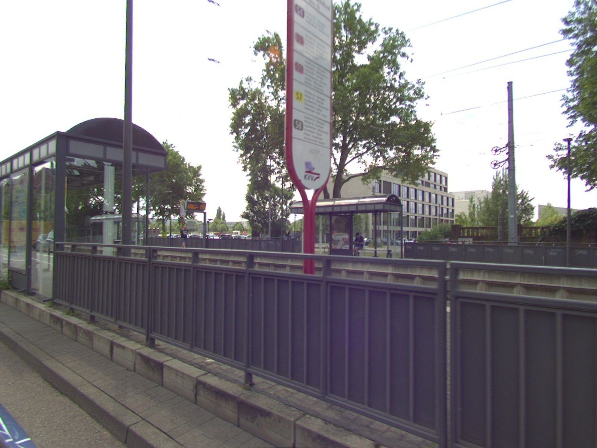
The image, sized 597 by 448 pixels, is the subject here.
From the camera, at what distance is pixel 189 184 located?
4672cm

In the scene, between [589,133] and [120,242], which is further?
[589,133]

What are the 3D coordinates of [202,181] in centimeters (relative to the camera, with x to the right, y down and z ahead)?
(-1334, -574, 5131)

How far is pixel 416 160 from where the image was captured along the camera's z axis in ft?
106

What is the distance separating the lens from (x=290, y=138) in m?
2.51

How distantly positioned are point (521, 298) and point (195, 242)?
23.2 meters

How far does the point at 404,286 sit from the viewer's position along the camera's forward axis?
12.3 m

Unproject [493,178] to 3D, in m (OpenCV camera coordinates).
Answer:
(22.24, -5.02, 43.07)

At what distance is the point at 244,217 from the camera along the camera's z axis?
52440mm

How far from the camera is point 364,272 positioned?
1408 centimetres

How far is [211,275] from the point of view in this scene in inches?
357

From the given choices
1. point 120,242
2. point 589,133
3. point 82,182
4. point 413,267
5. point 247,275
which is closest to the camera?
point 120,242

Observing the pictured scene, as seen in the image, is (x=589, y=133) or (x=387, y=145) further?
(x=387, y=145)

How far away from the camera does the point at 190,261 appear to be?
849 inches

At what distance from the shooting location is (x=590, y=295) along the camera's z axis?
9.95m

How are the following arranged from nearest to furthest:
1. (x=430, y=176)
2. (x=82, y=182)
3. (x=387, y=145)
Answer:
(x=82, y=182), (x=387, y=145), (x=430, y=176)

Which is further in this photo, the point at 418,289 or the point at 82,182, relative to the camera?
the point at 418,289

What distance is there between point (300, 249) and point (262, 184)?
1153 centimetres

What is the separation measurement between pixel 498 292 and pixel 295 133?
10860 mm

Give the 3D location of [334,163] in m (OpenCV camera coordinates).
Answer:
(3.61, -5.93, 37.76)

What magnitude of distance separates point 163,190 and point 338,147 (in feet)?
83.7

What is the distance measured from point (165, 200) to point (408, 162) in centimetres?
2957

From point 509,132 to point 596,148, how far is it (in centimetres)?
444
